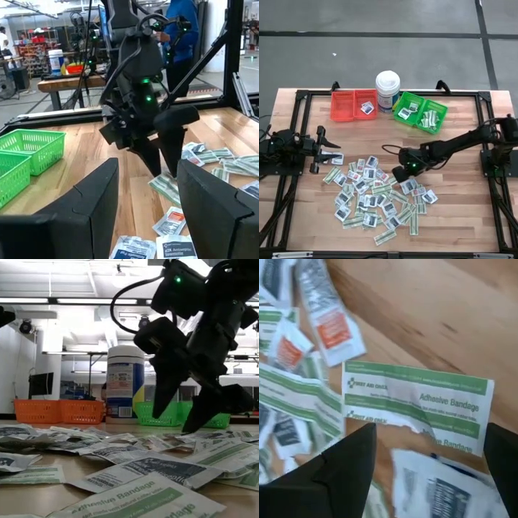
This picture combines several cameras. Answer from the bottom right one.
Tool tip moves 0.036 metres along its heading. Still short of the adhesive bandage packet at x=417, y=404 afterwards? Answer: no
